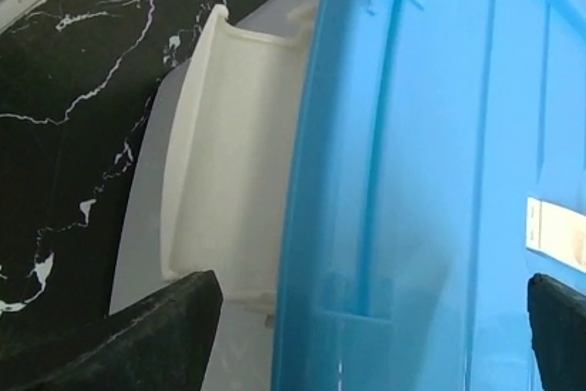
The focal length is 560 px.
- whats the distance to the blue lid at (x=477, y=88) from the gripper fingers
(in inches)
= 3.1
